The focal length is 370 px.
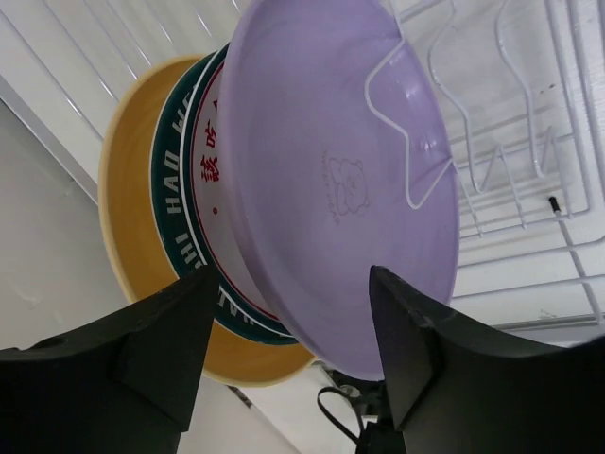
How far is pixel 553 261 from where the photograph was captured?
309 mm

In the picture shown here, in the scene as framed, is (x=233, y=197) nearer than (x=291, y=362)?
Yes

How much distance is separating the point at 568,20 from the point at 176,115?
0.734ft

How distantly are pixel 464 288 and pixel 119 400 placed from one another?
344 millimetres

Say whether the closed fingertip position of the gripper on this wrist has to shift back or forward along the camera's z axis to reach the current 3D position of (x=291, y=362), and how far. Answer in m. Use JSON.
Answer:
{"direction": "forward", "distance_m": 0.063}

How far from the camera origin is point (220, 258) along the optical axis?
0.572 ft

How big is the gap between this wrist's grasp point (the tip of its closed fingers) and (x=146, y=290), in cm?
6.4

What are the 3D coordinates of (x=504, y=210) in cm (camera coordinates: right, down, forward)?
(15.9, -1.7, 29.4)

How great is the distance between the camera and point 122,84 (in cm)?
33.3

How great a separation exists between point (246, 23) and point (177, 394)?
0.12 metres

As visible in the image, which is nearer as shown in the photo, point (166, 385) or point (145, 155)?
point (166, 385)

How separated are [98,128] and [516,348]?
419 mm

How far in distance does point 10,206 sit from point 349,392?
0.50 meters

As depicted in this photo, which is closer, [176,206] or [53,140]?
[176,206]

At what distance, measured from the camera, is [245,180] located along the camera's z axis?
0.383 ft

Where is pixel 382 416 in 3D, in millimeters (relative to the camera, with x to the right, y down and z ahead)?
(89, 212, 423)

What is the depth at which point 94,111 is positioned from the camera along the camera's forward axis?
1.192 feet

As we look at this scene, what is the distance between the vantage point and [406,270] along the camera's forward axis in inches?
8.00

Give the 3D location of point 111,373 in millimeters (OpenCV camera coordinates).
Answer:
(-37, 27, 70)

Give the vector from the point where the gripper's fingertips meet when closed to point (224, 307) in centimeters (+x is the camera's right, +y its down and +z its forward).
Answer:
(-3.3, 2.0, 2.9)

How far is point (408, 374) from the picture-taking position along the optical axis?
0.09 meters

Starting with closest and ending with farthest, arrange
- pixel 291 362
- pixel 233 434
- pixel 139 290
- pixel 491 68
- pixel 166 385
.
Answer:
pixel 166 385
pixel 139 290
pixel 291 362
pixel 491 68
pixel 233 434

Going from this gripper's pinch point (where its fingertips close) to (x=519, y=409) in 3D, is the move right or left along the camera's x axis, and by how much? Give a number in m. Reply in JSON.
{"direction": "right", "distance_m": 0.035}

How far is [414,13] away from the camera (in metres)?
0.23

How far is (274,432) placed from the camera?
2.204 feet

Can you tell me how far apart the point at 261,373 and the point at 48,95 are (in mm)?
363

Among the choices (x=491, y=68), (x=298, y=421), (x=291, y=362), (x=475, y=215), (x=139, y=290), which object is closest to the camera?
(x=139, y=290)
